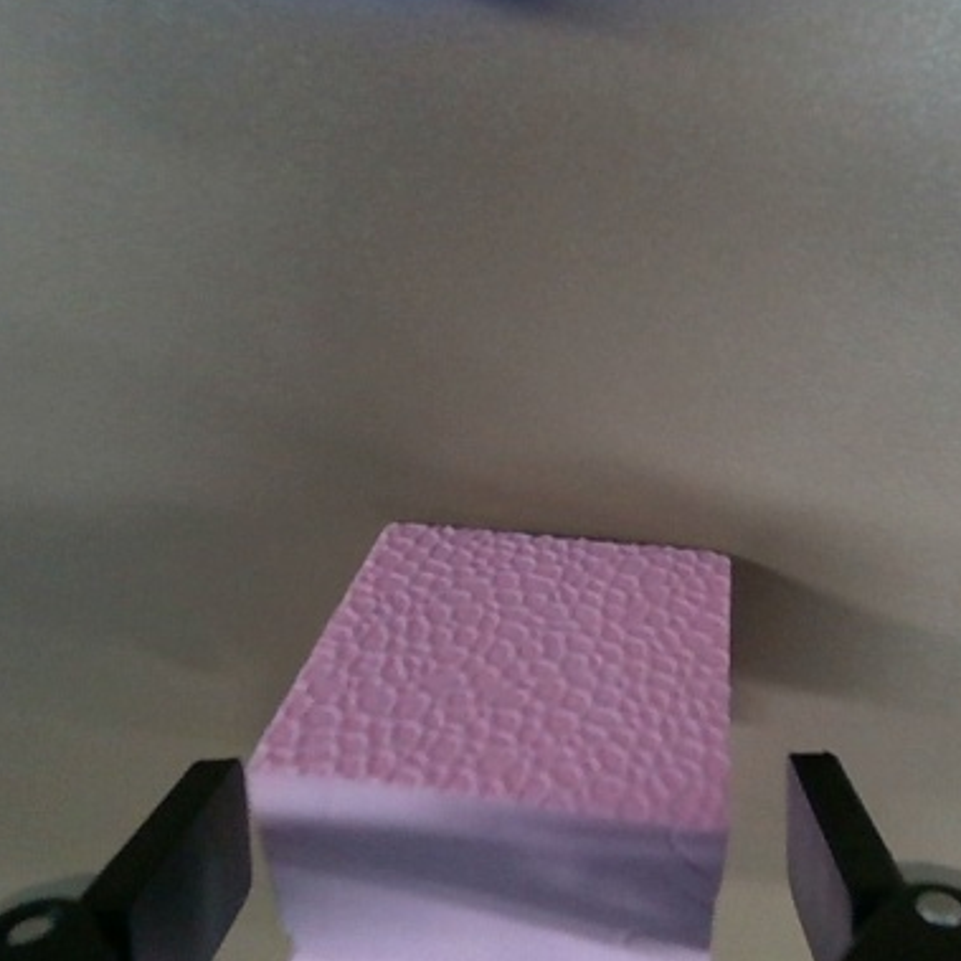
sideways + vertical offset from gripper axis to the pink block seen at 490,767
(in centimetres) Digits only. Use signs: + is right and up.
Answer:
(-0.1, 2.0)
